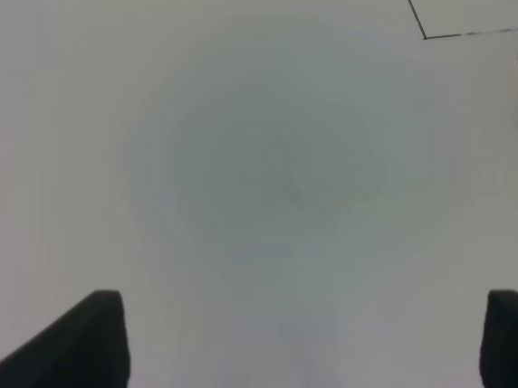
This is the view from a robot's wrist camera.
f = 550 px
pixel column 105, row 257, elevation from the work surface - 0.0 cm.
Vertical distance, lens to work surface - 35.2 cm.
